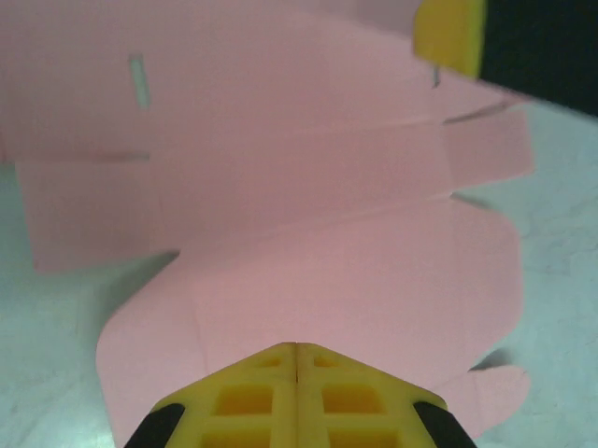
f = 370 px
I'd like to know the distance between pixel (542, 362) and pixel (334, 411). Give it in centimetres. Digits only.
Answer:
22.7
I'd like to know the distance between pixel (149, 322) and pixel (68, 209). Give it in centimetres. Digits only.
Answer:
5.2
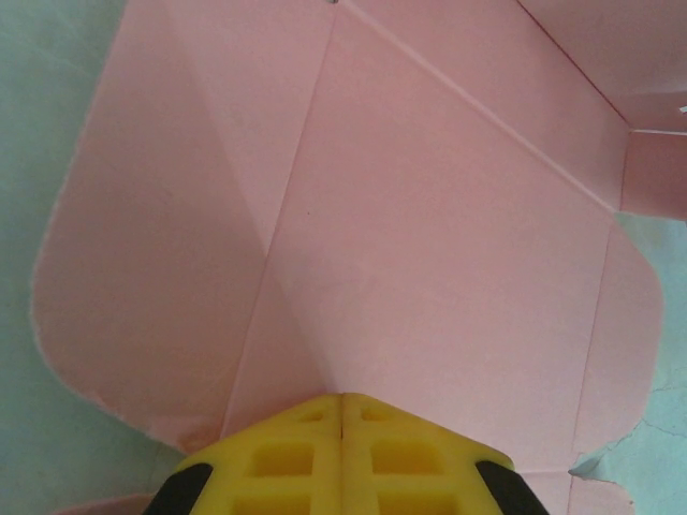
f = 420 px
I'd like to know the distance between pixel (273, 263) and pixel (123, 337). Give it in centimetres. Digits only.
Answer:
3.0
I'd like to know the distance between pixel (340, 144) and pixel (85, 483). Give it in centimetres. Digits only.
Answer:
7.9
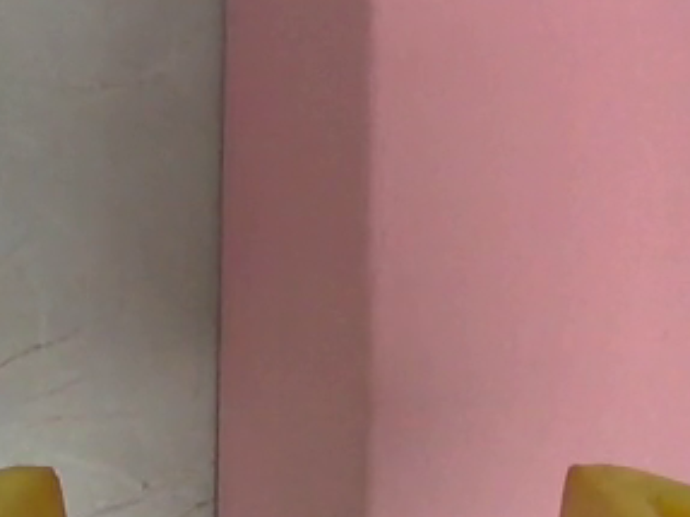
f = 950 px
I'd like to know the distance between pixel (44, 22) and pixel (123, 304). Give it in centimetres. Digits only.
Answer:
4.0
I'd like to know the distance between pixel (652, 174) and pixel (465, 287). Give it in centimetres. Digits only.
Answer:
3.4
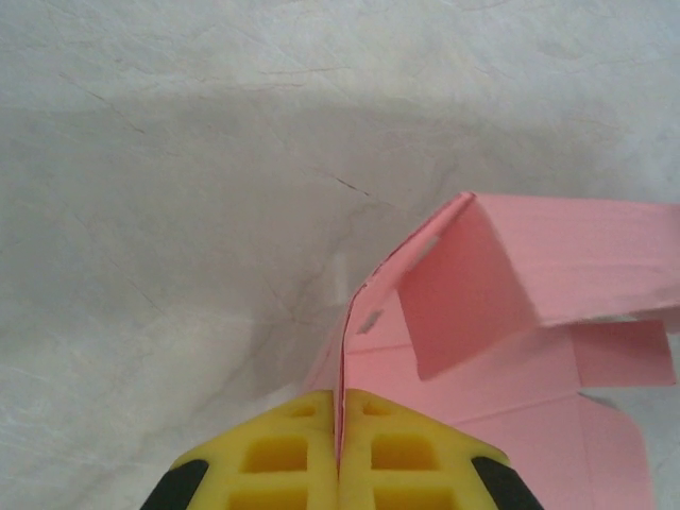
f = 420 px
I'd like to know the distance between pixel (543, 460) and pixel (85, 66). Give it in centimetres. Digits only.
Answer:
28.5
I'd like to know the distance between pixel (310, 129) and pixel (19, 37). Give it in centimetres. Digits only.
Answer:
11.5
